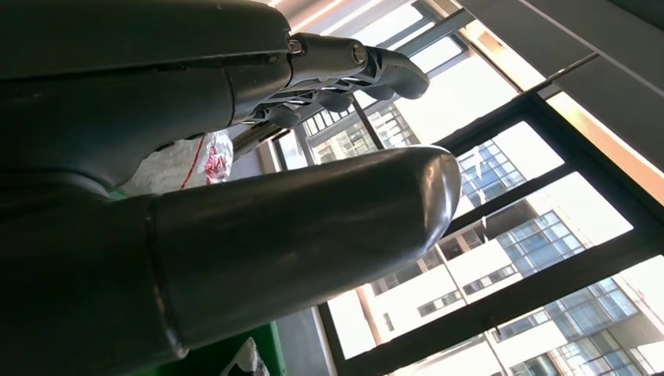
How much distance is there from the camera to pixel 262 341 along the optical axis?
384 millimetres

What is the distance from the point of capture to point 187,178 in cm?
41.8

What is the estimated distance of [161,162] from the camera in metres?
0.391
